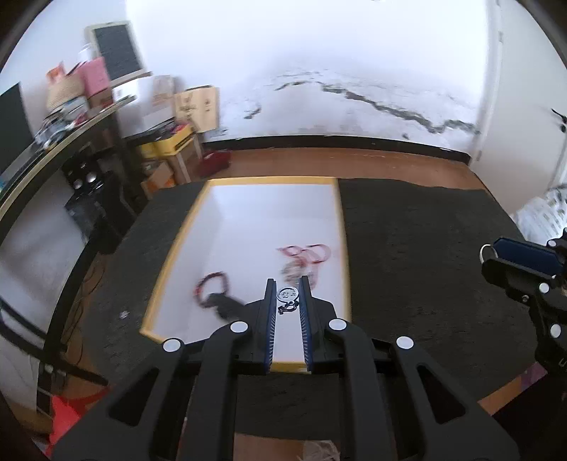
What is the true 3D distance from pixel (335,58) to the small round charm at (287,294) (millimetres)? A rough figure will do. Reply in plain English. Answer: The distance separating pixel (335,58) and the small round charm at (287,294) is roughly 1583 mm.
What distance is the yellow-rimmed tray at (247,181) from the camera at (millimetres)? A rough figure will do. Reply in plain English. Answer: The estimated depth of the yellow-rimmed tray at (247,181) from the camera is 400 mm.
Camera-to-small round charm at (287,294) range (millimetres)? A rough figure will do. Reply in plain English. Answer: The small round charm at (287,294) sits 121 mm from the camera.
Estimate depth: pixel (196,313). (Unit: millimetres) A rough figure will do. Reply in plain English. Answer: The camera sees pixel (196,313) at a depth of 322 mm.
